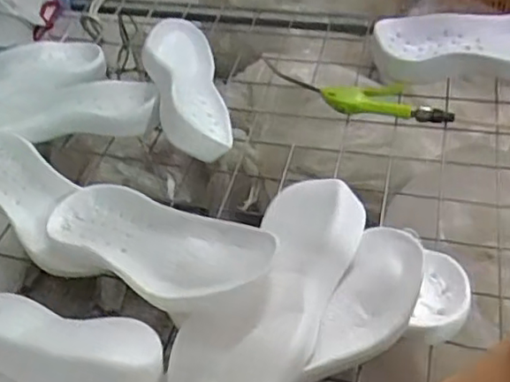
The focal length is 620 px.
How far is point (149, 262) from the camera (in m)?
0.623
